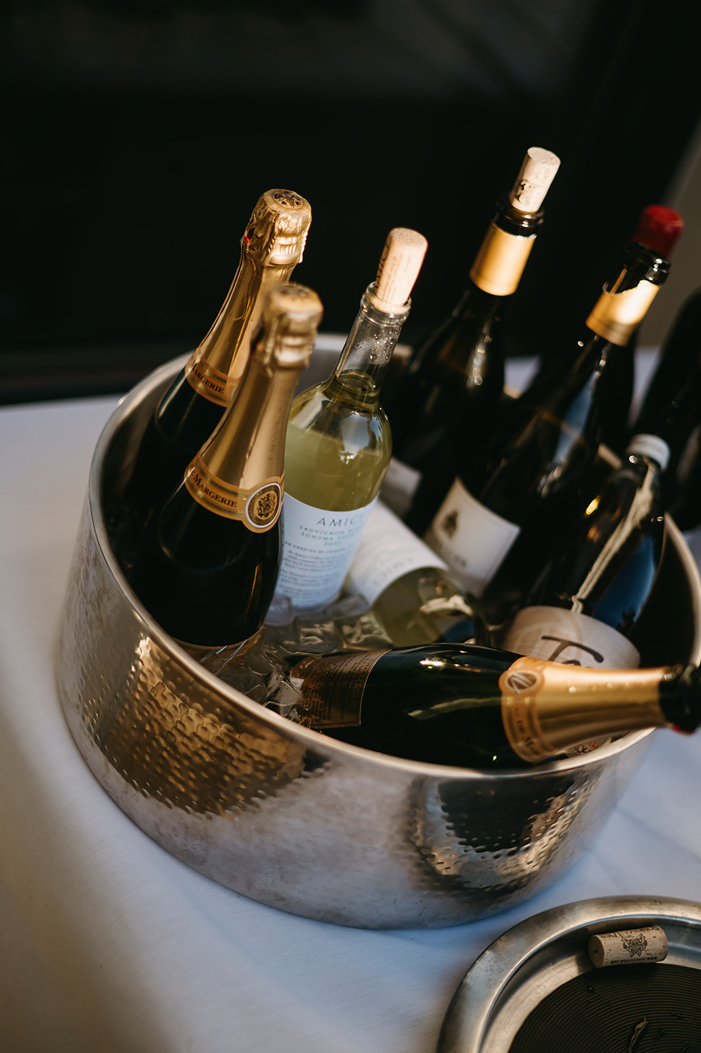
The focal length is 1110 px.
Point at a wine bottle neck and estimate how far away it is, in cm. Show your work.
Position in the image: (233, 329)
Endpoints: (205, 396), (265, 261)
Span in the image = √((265 - 205)² + (396 - 261)²) = 148 px
Physical span ≈ 11.7 cm
Depth = focal length · physical span / span in the image = 1110 · 11.7 / 148 = 87.8 cm
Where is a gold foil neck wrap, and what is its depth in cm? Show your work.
Position in the image: (572, 703)
Endpoints: (501, 712), (657, 697)
Span in the image = √((657 - 501)² + (712 - 697)²) = 157 px
Physical span ≈ 10.0 cm
Depth = focal length · physical span / span in the image = 1110 · 10.0 / 157 = 70.7 cm
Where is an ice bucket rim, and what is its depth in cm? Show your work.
Position in the image: (272, 716)
Endpoints: (87, 501), (580, 767)
Span in the image = √((580 - 87)² + (767 - 501)²) = 560 px
Physical span ≈ 34.5 cm
Depth = focal length · physical span / span in the image = 1110 · 34.5 / 560 = 68.4 cm
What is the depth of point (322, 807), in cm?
68.4
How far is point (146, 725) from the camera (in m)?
0.722
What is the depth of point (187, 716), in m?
0.692
